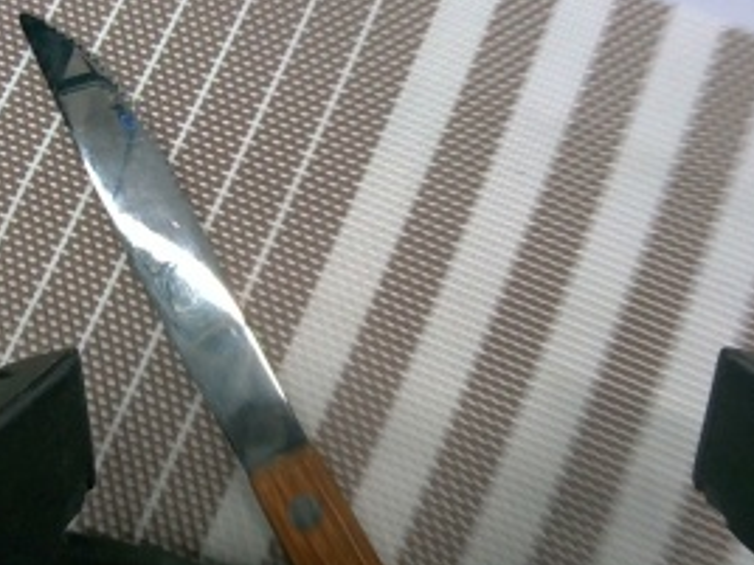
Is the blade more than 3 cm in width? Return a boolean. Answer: false
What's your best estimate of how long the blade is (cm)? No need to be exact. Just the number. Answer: 10
